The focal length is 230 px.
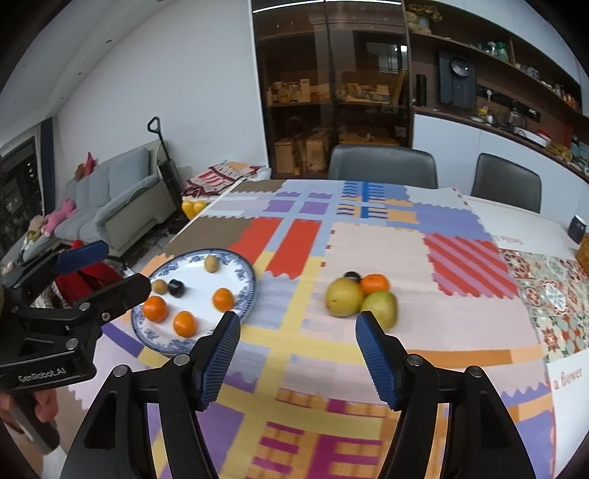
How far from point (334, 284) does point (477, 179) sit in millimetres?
829

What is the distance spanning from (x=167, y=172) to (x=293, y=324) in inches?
75.89

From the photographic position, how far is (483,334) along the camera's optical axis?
0.731 feet

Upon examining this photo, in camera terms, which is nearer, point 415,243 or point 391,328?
point 391,328

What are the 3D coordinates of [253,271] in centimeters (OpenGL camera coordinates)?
(-7.0, -2.6, -35.1)

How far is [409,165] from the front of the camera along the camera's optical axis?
64.2 centimetres

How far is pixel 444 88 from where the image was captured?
0.92 meters

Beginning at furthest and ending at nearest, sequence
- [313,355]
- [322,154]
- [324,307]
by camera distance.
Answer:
[322,154], [324,307], [313,355]

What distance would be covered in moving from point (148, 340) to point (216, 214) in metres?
0.38

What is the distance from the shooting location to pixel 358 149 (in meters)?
0.67

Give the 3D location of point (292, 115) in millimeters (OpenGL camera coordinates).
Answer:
(-36, 876, -1243)

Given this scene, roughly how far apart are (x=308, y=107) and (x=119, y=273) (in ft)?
6.42

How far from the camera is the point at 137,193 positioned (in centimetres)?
153.2

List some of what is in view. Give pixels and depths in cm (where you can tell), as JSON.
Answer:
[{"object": "blue-and-white plate", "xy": [250, 279], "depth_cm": 33.6}, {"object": "dark plum", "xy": [351, 275]}, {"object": "sofa", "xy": [117, 199], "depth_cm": 134.9}]

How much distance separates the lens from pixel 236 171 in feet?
4.89

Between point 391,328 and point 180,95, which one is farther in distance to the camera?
point 180,95

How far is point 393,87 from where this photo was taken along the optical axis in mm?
923

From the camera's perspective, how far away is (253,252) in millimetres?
413
